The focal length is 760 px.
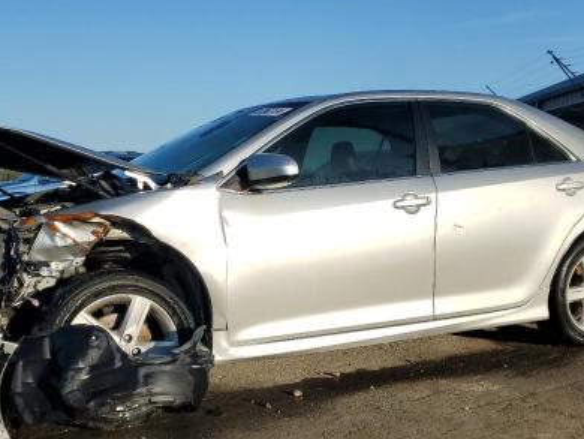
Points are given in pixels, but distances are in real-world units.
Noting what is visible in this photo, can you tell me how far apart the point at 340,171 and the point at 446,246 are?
78cm

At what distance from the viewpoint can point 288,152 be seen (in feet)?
14.5

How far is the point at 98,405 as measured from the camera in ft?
11.4

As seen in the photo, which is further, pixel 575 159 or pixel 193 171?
pixel 575 159

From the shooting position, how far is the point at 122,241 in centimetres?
402

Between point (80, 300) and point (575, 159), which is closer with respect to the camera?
point (80, 300)

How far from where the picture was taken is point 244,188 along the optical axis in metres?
4.14

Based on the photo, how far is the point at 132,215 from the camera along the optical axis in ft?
12.7

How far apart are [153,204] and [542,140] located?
8.95 feet

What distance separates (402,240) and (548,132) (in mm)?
1525

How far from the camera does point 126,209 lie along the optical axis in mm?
3872

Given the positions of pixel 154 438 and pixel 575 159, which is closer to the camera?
pixel 154 438

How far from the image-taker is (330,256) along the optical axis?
419 cm

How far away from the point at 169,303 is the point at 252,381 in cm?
99

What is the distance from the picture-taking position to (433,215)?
4.51 m

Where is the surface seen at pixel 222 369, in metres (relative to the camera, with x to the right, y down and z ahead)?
(-0.46, 0.98, 4.94)

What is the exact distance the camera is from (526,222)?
481 centimetres

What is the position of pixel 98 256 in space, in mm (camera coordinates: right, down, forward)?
(-1028, 199, 4015)

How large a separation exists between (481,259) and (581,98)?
15.6 meters

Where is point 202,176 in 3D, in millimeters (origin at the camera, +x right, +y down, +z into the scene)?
(-483, -233, 4136)

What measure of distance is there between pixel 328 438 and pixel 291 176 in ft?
4.48
